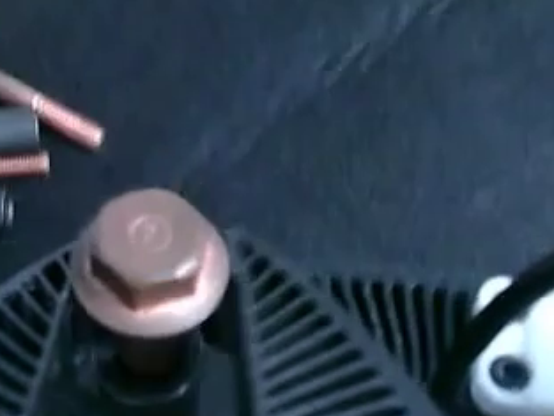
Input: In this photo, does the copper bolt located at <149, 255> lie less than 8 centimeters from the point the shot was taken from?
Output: no
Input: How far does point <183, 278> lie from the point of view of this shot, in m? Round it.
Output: 0.11 meters
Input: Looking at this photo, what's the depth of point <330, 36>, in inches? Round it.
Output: 13 inches
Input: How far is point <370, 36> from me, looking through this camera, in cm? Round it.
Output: 33 centimeters
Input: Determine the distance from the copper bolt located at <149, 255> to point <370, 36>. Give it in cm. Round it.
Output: 24 centimeters
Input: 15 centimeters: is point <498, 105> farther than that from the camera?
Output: yes
